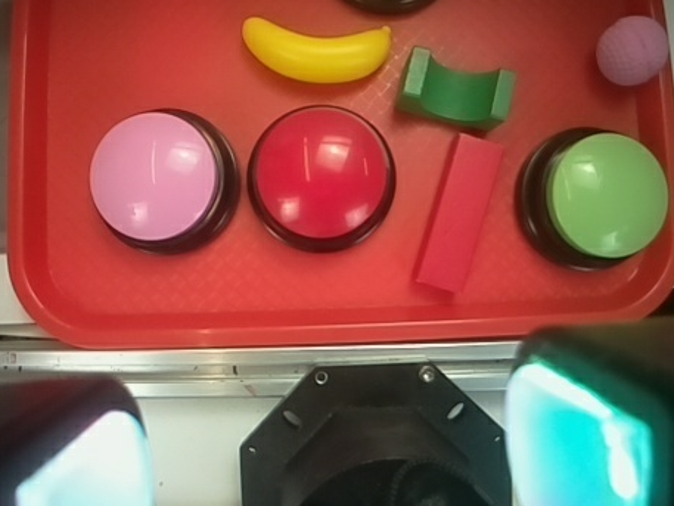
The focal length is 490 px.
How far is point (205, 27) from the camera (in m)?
0.309
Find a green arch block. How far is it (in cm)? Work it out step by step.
Position in the image: (457, 89)
Opposite edges: (404, 78), (511, 106)
Size in pixels = sqrt((511 - 404)^2 + (106 - 78)^2) = 111 px
Actual size ≈ 6.4 cm
Distance = focal length * actual size / size in pixels = 490 * 6.4 / 111 = 28.3 cm
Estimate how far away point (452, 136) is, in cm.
30.4
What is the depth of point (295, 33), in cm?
30.8
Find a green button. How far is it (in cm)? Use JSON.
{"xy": [608, 196], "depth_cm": 26.9}
